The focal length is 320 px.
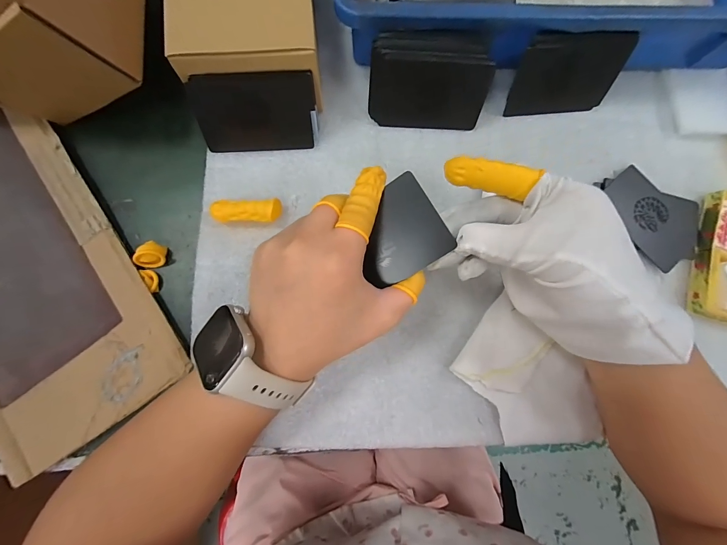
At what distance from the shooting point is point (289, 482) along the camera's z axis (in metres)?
0.370

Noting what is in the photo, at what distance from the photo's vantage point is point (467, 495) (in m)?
0.375

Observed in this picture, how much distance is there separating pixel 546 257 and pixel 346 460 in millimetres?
371

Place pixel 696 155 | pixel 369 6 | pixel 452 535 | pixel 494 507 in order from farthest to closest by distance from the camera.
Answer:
pixel 494 507, pixel 696 155, pixel 452 535, pixel 369 6

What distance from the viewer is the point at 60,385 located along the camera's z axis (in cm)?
22.5

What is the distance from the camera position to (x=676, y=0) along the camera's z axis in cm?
29.5

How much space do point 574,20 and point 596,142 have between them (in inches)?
4.17

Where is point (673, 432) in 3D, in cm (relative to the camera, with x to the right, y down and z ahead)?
(20.3, 10.5, 20.9)

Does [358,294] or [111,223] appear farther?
[111,223]

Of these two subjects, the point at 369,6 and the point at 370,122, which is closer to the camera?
the point at 369,6

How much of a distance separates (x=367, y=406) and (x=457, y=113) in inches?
9.60

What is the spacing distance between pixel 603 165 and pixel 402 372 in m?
0.253

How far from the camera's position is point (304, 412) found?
238 mm

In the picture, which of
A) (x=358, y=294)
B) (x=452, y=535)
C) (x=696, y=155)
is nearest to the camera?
(x=358, y=294)

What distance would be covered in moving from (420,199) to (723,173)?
31.6 cm

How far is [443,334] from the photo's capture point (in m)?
0.257

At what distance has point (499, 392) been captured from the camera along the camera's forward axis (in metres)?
0.247

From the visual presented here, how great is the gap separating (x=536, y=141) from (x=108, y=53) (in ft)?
1.086

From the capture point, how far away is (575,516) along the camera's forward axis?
3.000 feet

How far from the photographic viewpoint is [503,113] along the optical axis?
285mm

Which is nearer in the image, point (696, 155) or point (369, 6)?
point (369, 6)

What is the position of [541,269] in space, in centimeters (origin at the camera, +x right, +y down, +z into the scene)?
(9.6, -0.2, 17.2)

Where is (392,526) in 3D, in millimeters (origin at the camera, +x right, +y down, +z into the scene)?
(24, 209, 264)
